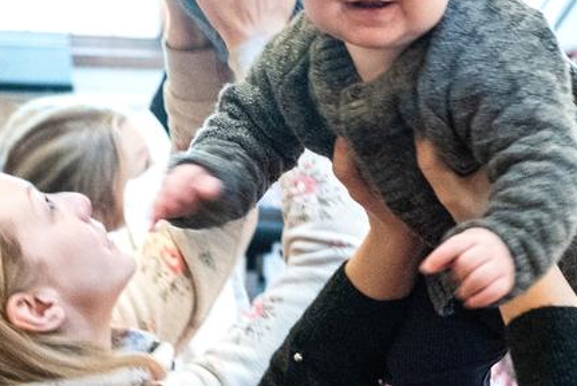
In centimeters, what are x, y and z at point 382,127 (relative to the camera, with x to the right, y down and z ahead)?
(8, -5, 139)

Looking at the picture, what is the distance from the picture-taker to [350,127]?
1410 millimetres

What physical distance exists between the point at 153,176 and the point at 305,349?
1398mm

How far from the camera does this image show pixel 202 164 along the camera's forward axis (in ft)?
4.75

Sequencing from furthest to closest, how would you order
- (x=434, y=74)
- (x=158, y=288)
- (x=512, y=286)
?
1. (x=158, y=288)
2. (x=434, y=74)
3. (x=512, y=286)

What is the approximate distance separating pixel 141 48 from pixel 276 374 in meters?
6.39

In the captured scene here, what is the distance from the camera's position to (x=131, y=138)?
2.59 m

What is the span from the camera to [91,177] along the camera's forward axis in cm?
255

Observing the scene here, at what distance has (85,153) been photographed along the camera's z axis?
255 centimetres

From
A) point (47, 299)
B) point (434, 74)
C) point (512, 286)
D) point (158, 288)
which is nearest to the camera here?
point (512, 286)

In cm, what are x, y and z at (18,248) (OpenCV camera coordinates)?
(-30, 6, 185)

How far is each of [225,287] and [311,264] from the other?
0.64 metres

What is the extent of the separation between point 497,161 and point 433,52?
5.8 inches

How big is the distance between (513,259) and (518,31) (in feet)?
0.98

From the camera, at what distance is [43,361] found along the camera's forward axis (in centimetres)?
182

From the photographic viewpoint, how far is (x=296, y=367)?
143cm

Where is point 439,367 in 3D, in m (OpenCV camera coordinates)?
(0.14, 0.16, 1.54)

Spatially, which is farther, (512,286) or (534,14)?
(534,14)

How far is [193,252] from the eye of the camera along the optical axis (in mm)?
2207

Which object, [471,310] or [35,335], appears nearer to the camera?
[471,310]

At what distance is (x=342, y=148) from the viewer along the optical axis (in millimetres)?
1452

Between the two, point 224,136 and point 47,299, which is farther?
point 47,299

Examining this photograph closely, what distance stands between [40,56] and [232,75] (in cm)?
504
